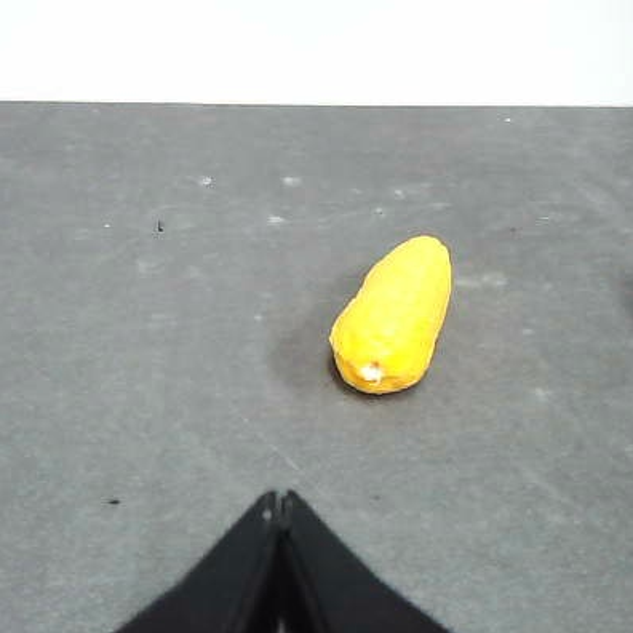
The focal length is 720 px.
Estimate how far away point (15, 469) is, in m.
0.29
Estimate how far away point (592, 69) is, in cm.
70.3
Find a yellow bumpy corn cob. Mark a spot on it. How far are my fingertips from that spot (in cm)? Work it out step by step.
Where the fingertips would meet: pixel (278, 515), depth ≈ 13.3 cm
Yellow bumpy corn cob: pixel (394, 317), depth ≈ 32.9 cm
Ahead = object depth - fingertip depth = 32.9 - 13.3 = 19.6 cm
Right of the fingertips ≈ 5.2 cm
Down from the fingertips ≈ -5.0 cm
Total distance = sqrt(ahead^2 + right^2 + down^2) = sqrt(19.6^2 + 5.2^2 + (-5.0)^2) = 20.9 cm
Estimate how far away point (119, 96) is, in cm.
69.5
